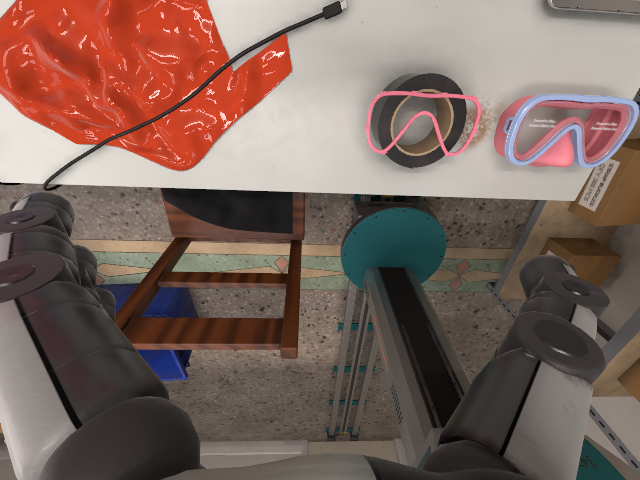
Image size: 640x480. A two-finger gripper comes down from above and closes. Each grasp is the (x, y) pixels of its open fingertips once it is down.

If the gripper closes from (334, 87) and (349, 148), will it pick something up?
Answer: No

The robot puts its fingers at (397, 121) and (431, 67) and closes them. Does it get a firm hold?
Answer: No

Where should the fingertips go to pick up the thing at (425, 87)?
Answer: [[412, 64], [415, 124]]

